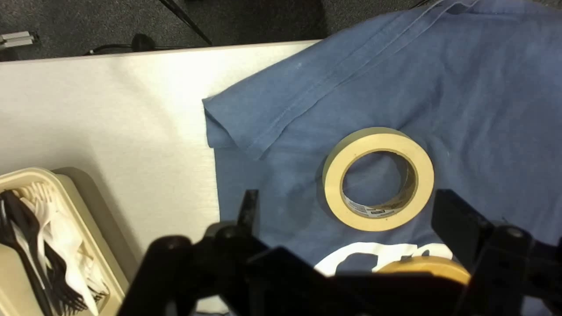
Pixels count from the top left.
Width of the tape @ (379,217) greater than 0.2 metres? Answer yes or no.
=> no
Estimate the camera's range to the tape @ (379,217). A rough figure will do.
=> around 0.36 metres
